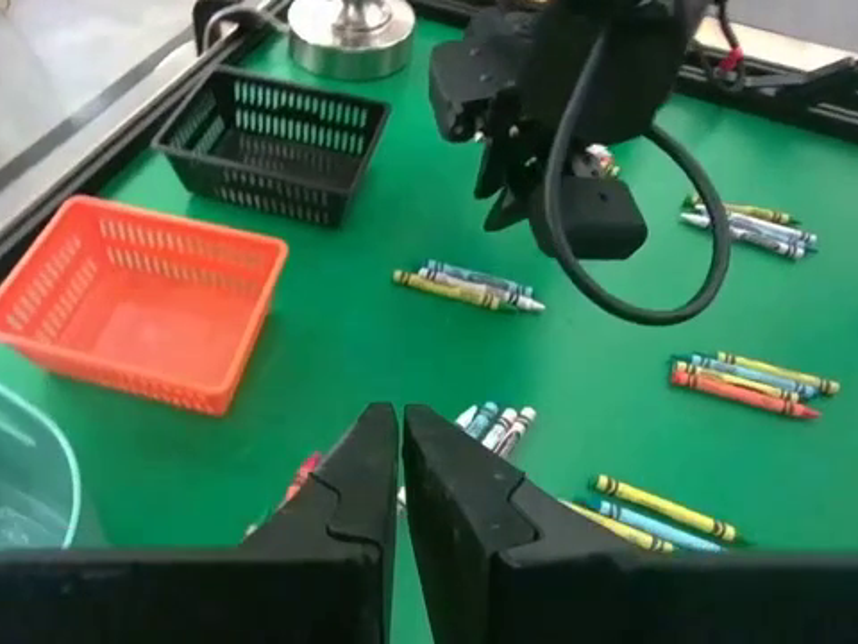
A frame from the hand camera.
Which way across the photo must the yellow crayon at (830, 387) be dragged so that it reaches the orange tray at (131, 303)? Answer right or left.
left

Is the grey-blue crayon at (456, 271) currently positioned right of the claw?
yes

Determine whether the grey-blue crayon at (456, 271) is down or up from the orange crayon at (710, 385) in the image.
up

